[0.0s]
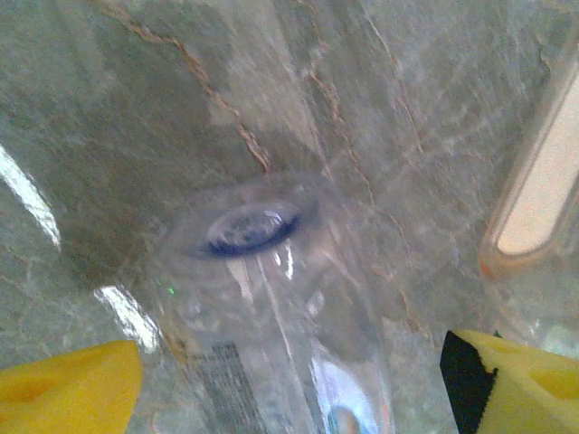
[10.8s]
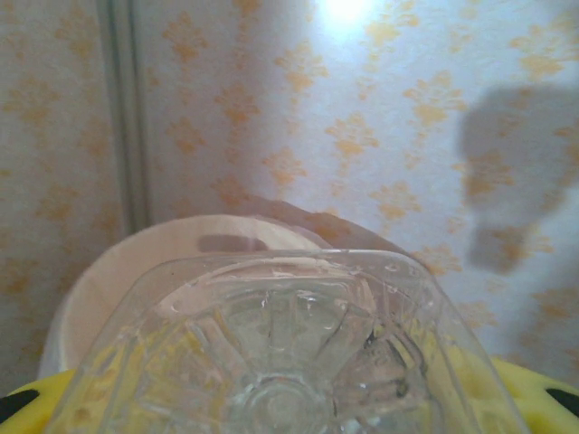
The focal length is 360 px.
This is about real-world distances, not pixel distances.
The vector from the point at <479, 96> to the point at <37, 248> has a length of 20.0 inches.
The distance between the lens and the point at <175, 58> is 16.7 inches.
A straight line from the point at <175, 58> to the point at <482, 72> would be 13.2 inches long.
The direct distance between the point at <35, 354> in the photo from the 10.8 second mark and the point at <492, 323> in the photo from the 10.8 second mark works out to 23.7 inches.
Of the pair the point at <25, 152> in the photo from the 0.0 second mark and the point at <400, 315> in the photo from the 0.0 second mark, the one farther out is the point at <400, 315> in the photo from the 0.0 second mark.
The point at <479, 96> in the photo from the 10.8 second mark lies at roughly 13.3 inches from the camera.
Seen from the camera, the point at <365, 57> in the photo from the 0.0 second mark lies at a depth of 4.1 inches.
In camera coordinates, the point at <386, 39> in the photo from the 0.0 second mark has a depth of 4.1 inches.
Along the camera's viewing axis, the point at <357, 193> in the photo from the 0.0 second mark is 4.8 inches out.
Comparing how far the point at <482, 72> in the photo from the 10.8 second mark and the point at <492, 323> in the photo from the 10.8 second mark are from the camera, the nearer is the point at <482, 72> in the photo from the 10.8 second mark.
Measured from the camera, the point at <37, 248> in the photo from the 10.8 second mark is 16.4 inches away.
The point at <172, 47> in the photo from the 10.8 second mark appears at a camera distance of 16.5 inches.
